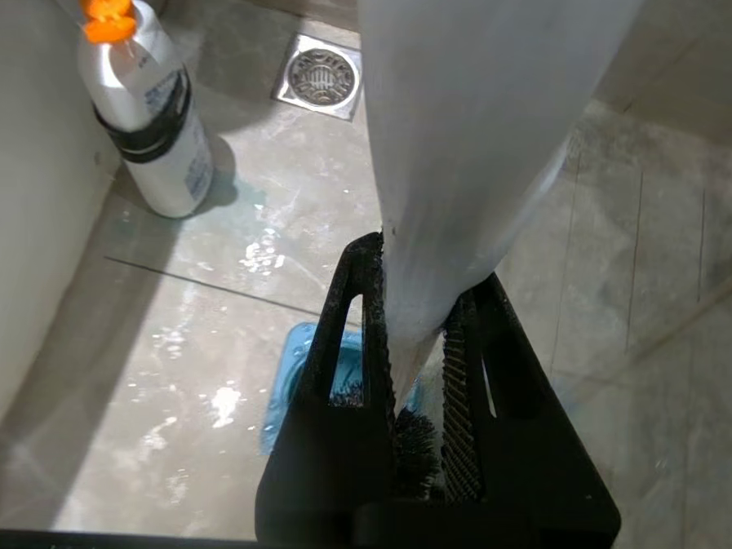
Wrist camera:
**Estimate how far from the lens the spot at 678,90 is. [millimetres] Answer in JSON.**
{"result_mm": 622}

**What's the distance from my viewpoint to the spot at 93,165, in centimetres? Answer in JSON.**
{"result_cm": 51.8}

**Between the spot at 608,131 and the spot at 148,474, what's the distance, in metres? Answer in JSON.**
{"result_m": 0.664}

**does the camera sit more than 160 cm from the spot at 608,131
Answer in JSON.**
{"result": false}

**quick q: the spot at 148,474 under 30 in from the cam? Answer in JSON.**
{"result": true}

